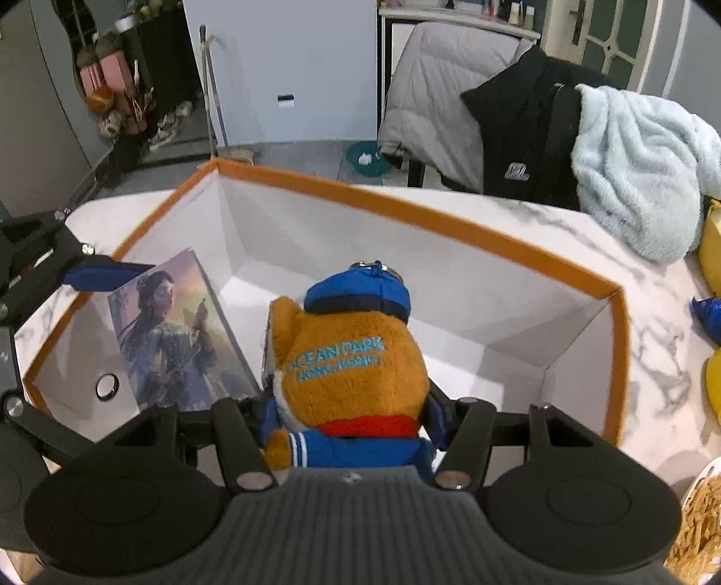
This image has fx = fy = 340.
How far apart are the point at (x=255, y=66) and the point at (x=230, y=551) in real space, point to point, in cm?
179.1 cm.
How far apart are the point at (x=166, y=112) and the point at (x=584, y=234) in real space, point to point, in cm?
298.1 cm.
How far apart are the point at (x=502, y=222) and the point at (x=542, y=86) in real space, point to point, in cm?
36.0 cm.
